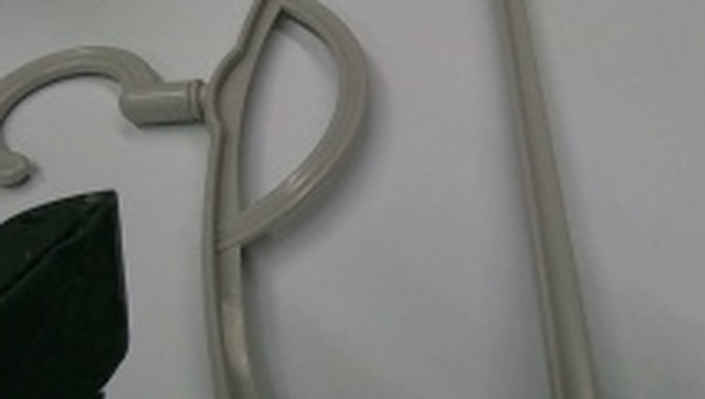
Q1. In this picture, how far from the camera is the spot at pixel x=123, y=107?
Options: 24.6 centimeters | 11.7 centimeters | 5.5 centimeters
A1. 24.6 centimeters

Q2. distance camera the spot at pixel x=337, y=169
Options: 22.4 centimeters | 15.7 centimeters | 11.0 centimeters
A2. 22.4 centimeters

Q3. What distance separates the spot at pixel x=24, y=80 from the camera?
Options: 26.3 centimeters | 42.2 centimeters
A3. 26.3 centimeters

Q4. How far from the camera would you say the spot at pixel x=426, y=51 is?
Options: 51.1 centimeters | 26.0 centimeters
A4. 26.0 centimeters

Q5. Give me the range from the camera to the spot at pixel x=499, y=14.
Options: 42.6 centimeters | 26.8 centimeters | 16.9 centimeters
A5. 26.8 centimeters

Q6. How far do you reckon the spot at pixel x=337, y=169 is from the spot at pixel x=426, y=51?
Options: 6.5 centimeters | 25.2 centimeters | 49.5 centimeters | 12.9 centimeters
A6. 6.5 centimeters

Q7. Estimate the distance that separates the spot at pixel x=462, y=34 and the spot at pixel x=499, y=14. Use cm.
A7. 1.7 centimeters

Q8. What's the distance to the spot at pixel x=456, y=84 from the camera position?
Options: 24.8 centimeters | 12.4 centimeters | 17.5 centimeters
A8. 24.8 centimeters

